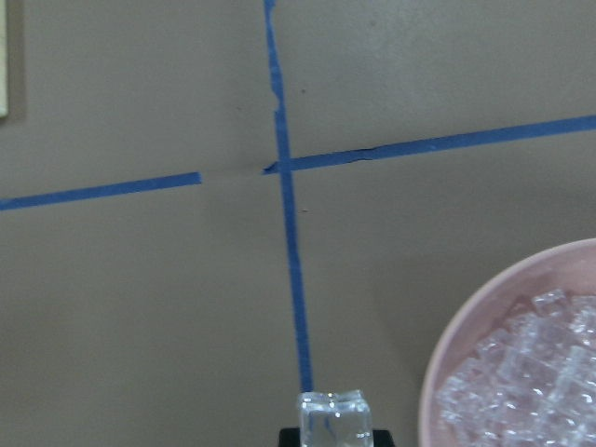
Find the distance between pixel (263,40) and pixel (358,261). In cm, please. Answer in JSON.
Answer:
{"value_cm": 19.7}
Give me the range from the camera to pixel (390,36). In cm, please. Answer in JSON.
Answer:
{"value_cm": 33.5}
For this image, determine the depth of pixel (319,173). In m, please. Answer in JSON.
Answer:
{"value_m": 0.338}
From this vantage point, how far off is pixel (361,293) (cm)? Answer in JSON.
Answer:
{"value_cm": 32.5}
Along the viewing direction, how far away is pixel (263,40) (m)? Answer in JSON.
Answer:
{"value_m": 0.355}
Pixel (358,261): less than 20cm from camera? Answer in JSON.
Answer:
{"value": false}
